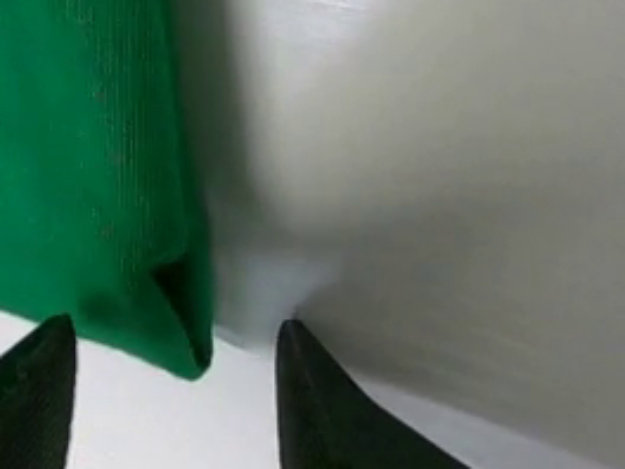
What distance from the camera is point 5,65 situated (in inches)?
4.93

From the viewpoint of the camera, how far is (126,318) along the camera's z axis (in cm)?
14.9

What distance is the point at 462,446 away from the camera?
0.144 m

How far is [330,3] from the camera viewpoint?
10.5cm

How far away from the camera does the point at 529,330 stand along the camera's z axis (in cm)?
12.1

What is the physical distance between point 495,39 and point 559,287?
3.3 centimetres

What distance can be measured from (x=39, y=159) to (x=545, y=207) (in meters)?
0.072

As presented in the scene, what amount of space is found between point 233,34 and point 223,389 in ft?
0.255

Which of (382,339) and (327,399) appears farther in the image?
(382,339)

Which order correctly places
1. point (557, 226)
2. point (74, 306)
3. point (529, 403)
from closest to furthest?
1. point (557, 226)
2. point (529, 403)
3. point (74, 306)

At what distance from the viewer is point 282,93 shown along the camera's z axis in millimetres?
117

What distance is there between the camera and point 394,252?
0.125 meters

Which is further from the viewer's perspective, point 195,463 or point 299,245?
point 195,463

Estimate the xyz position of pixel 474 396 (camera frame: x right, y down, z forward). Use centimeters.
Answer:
(2.2, 2.3, 13.5)

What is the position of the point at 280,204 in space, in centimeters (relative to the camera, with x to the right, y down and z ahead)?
(-0.5, -0.4, 13.1)

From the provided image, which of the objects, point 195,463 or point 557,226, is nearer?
point 557,226

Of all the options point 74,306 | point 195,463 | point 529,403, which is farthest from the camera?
point 195,463

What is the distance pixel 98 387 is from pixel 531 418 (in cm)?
10.4

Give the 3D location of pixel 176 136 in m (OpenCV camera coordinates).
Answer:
(-0.019, -0.013, 0.125)

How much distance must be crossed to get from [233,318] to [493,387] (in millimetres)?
46

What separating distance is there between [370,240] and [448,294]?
0.012 metres

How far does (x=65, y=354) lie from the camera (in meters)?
0.132

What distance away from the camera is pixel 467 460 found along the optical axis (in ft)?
0.477
